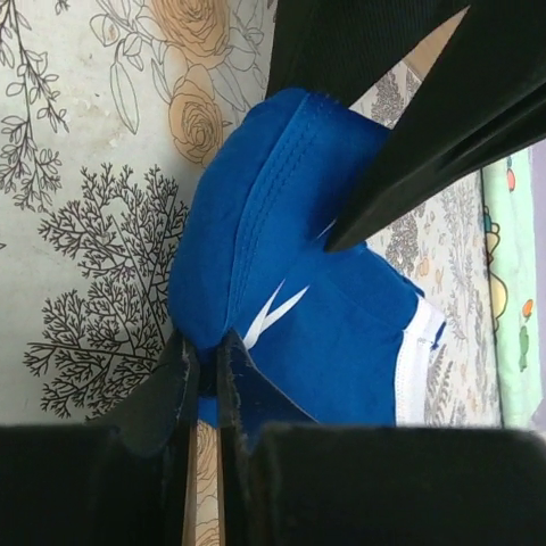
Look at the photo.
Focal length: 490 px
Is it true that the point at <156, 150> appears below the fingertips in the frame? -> No
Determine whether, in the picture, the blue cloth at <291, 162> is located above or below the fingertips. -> Above
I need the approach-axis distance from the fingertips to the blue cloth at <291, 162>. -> Around 1.1 inches
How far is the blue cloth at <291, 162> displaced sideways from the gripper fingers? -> 0.9 inches right
